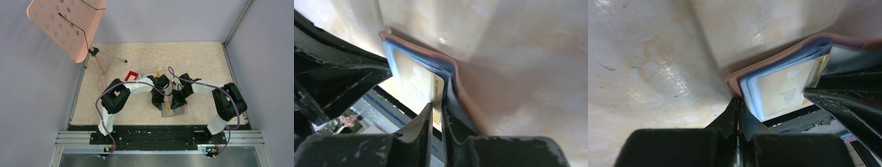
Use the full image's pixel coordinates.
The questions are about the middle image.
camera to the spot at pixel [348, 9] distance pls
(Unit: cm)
approx. 15.4 centimetres
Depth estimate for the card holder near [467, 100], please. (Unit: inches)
approx. 5.0 inches
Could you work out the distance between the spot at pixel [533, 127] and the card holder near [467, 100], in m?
approx. 0.051 metres
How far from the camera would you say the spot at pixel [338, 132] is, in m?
approx. 3.047 metres
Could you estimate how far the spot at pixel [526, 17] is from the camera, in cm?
approx. 6.6 centimetres
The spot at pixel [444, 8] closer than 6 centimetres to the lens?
no
